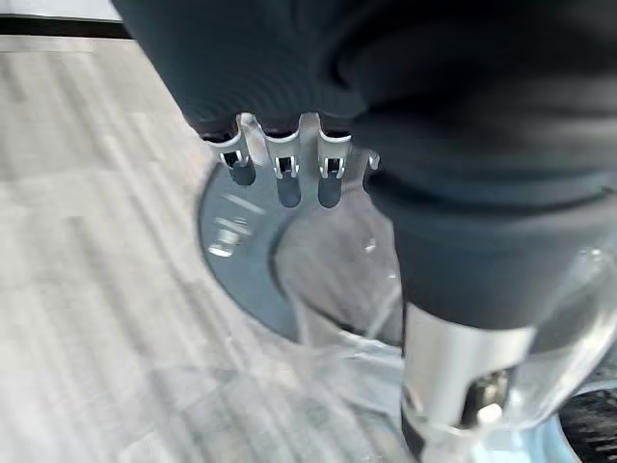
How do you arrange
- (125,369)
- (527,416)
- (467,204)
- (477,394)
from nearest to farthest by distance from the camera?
1. (467,204)
2. (477,394)
3. (527,416)
4. (125,369)

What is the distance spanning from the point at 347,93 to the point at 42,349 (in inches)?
24.05

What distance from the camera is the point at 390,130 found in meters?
0.062

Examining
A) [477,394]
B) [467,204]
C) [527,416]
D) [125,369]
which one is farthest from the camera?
[125,369]

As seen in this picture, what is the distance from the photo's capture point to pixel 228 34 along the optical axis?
0.060 metres

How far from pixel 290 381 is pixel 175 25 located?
635mm

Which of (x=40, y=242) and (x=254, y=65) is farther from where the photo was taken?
(x=40, y=242)

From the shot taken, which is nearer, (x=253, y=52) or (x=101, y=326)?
(x=253, y=52)

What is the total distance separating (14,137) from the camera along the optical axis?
1.819 feet

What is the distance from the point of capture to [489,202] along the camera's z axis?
60mm

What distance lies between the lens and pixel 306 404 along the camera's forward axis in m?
0.609

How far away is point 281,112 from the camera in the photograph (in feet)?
0.254

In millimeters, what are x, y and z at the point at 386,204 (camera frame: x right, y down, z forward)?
(17, -11, 74)

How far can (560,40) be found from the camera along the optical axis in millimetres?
42

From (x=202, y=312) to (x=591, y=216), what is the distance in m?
0.610

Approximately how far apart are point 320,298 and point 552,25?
0.201 m

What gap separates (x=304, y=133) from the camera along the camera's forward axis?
6.33 inches

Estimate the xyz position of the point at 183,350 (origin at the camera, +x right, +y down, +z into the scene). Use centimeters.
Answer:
(-24.0, 18.3, 54.8)

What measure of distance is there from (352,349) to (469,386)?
0.510 ft

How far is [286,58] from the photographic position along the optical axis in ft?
0.205

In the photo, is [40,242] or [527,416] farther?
[40,242]

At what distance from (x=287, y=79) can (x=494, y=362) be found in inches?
3.50

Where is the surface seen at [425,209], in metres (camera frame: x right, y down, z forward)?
(0.024, -0.009, 0.067)
